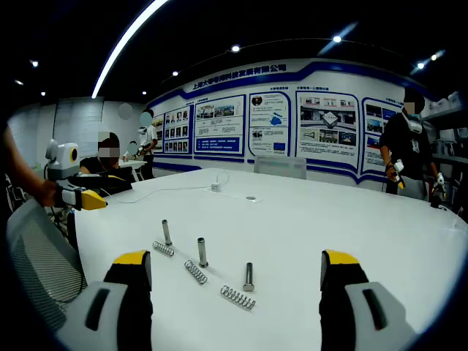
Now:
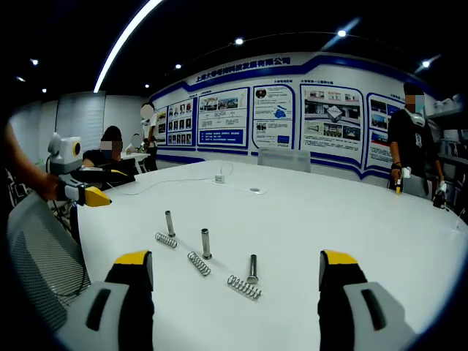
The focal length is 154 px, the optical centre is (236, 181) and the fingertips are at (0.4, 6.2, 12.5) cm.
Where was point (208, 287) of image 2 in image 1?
[204, 296]
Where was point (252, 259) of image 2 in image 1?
[248, 268]
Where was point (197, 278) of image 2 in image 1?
[193, 286]
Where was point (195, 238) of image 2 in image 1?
[192, 247]
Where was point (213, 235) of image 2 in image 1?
[209, 243]
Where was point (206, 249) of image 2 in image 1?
[202, 258]
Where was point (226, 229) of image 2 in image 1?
[222, 237]
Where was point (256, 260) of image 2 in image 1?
[252, 268]
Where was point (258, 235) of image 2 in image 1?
[253, 243]
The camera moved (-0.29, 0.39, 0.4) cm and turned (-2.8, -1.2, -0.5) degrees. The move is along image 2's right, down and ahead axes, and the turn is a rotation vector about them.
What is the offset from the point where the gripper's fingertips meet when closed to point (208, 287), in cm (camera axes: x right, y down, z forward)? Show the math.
Match in image 1: (204, 296)
Lens distortion: too large to triangulate
Depth ≈ 17.9 cm
Right of the camera ≈ -4.1 cm
Down from the camera ≈ 15.2 cm
Offset = (right, down, depth) - fingertips = (-4.1, 15.2, 17.9) - (0.4, 6.2, 12.5) = (-4.5, 9.0, 5.4) cm
If I closed now, would that point be between the fingertips? no
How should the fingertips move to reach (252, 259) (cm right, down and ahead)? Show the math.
Match in image 1: (248, 268)
Lens distortion: too large to triangulate
Depth ≈ 22.6 cm
Right of the camera ≈ 2.6 cm
Down from the camera ≈ 12.8 cm
Offset = (right, down, depth) - fingertips = (2.6, 12.8, 22.6) - (0.4, 6.2, 12.5) = (2.2, 6.6, 10.1) cm
If I closed now, would that point be between the fingertips? no
